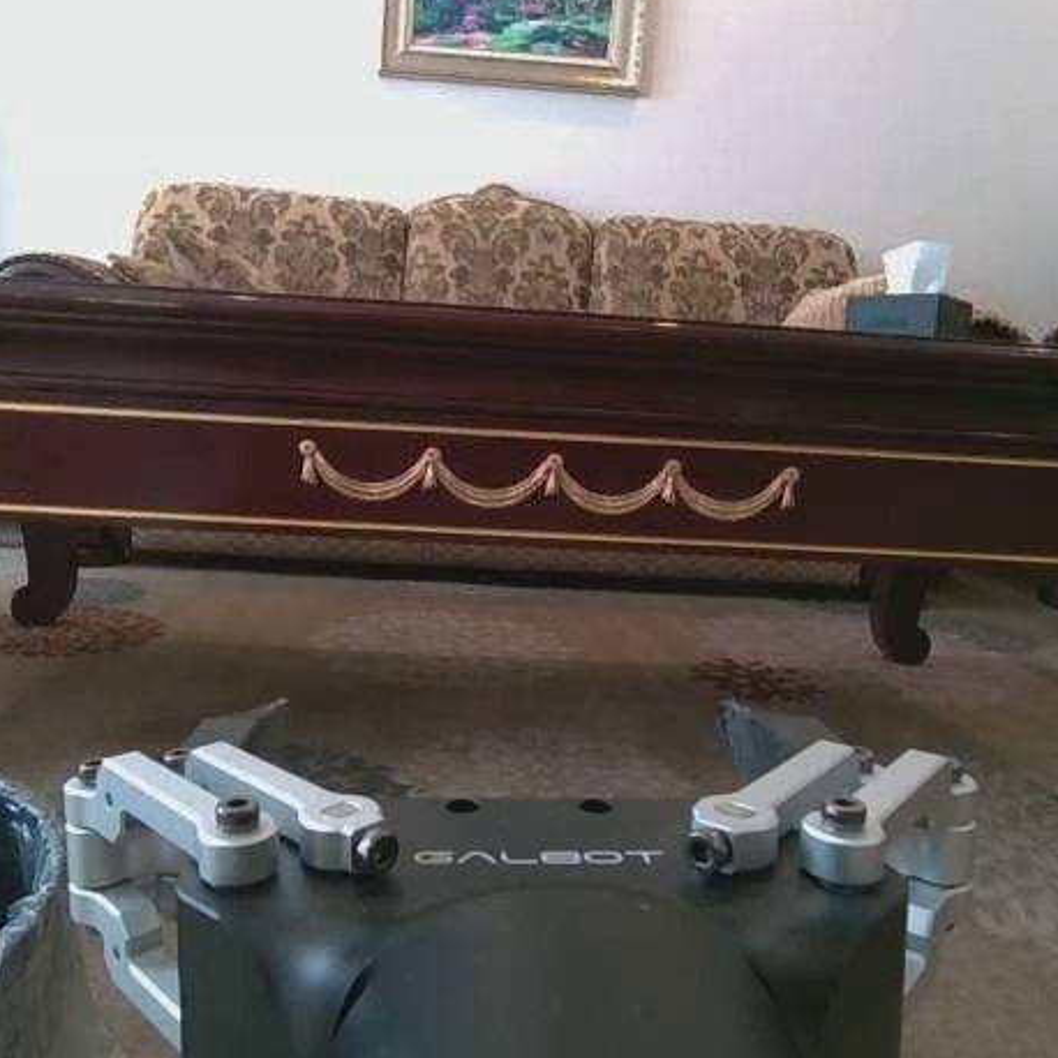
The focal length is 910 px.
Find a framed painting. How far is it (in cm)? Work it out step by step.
Pixel: (523, 19)
Edge pixels: (385, 7), (644, 23)
Apparent size = √((644 - 385)² + (23 - 7)²) = 259 px
Actual size ≈ 77.6 cm
Depth = focal length × actual size / apparent size = 910 × 77.6 / 259 = 272.6 cm
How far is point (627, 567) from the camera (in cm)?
201.8
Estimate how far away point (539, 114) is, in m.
2.75
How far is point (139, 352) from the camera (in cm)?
77.8
